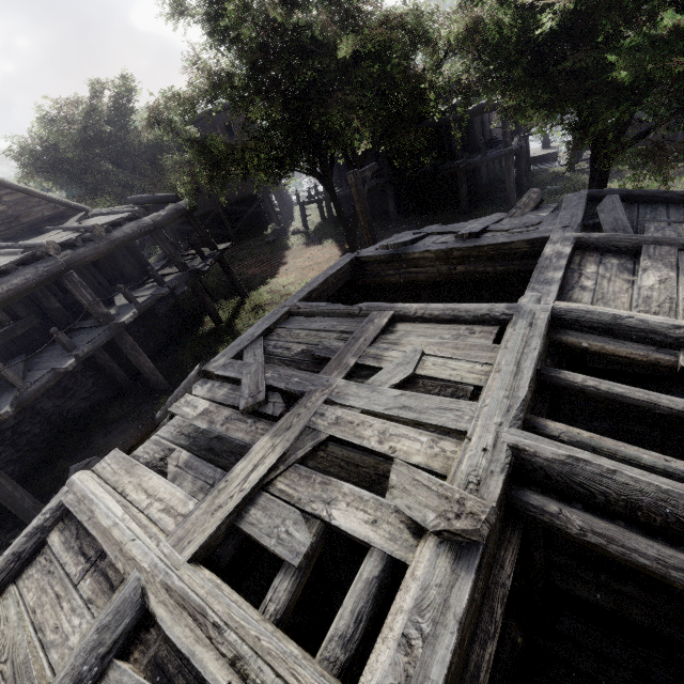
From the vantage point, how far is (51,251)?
9.53 meters

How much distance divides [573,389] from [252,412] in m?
3.82

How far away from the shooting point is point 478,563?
2.31 metres

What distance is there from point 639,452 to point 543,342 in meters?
1.44

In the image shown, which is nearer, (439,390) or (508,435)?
(508,435)

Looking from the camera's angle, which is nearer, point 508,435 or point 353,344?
point 508,435

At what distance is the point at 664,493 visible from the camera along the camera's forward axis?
8.11 ft

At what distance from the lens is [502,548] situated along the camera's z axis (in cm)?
272

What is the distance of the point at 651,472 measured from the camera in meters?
2.85

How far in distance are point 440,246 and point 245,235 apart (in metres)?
25.1

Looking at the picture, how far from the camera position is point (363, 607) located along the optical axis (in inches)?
96.1

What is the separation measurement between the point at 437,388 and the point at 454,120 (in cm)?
1916

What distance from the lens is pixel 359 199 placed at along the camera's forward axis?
34.2 feet

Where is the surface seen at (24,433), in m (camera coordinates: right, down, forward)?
(-9.27, 2.66, 9.97)

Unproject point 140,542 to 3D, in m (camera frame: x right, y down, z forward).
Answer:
(-1.92, 1.91, 3.25)

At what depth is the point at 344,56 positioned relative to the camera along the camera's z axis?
11078mm

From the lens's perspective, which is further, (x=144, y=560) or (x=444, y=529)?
(x=144, y=560)

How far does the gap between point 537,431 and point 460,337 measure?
5.35 ft

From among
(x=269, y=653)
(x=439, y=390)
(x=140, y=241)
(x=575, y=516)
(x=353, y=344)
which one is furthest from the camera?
(x=140, y=241)

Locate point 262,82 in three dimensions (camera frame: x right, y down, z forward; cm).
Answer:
(-269, -877, 1157)

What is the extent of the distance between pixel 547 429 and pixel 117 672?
4.08m

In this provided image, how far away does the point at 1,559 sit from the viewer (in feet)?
12.8

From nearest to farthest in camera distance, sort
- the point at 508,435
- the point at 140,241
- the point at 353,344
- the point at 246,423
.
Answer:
1. the point at 508,435
2. the point at 246,423
3. the point at 353,344
4. the point at 140,241
